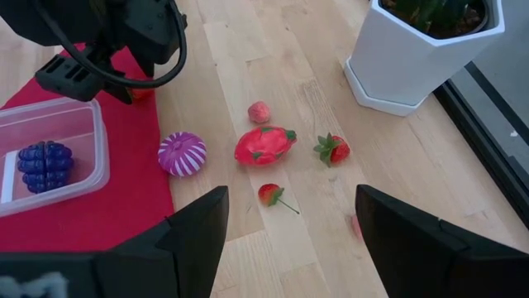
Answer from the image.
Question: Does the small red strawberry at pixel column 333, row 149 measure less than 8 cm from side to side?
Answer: yes

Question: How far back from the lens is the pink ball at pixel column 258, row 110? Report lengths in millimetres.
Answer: roughly 353 mm

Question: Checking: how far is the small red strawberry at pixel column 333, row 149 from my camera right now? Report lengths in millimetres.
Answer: roughly 327 mm

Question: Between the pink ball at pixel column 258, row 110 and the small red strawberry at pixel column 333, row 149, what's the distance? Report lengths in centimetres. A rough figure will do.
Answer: roughly 11 cm

